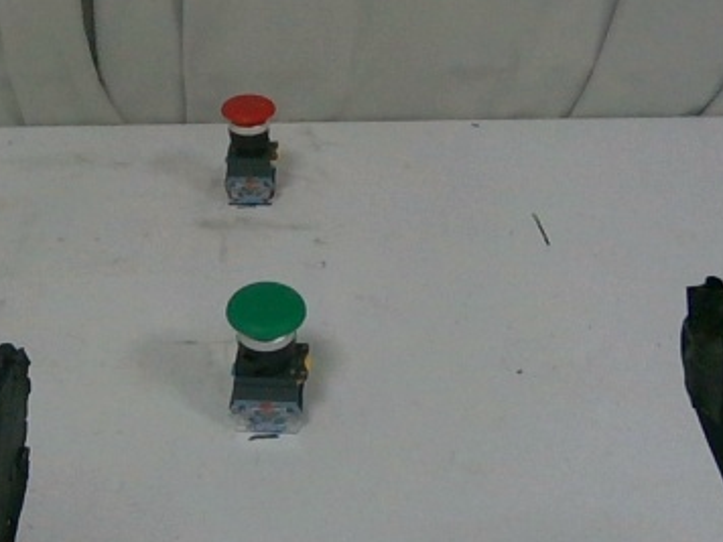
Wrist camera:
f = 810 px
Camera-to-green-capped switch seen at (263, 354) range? 386 mm
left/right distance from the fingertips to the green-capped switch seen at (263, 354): left: 8 mm
